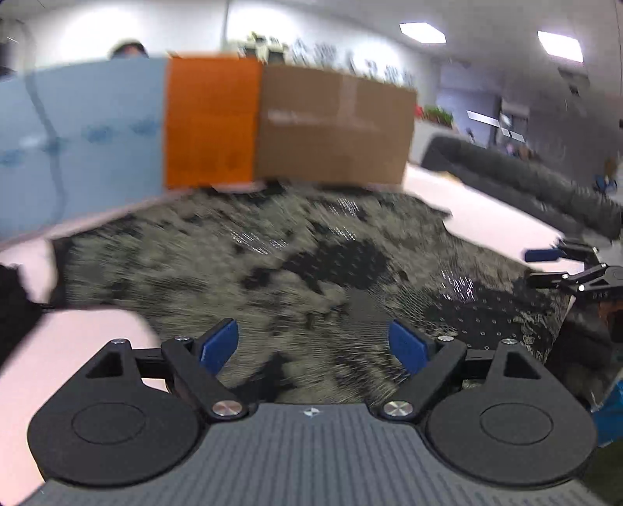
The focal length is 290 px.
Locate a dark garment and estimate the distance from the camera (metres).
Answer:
(344, 262), 0.366 metres

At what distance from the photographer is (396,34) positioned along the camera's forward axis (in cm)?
388.8

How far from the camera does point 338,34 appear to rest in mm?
3766

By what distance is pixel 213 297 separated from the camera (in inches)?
10.65

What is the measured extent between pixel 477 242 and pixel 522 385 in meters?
0.532

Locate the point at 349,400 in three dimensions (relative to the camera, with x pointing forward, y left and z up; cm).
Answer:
(18.2, -2.6, -10.0)

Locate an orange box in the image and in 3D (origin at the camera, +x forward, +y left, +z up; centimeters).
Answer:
[210, 121], at (51.6, 20.3, 26.8)

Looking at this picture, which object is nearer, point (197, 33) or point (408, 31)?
point (197, 33)

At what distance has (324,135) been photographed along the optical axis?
2.054ft

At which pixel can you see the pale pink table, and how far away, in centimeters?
(77, 350), 17.9 centimeters

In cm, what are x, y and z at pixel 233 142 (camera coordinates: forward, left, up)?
(55.8, 16.1, 23.2)

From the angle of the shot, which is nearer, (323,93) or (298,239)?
(298,239)

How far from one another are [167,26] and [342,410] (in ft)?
14.188

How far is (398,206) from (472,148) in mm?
1602

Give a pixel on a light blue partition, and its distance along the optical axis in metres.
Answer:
(77, 136), 0.332 metres

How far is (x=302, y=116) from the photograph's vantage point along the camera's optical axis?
1.931ft

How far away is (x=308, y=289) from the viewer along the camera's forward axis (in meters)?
0.305

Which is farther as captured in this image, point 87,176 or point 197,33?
point 197,33

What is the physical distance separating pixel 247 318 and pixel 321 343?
0.229 ft

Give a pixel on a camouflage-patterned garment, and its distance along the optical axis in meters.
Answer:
[272,265], 0.339 meters

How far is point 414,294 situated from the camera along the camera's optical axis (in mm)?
318

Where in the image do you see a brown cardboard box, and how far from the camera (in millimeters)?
(335, 125), 620 millimeters

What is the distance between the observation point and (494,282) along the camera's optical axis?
0.350 m
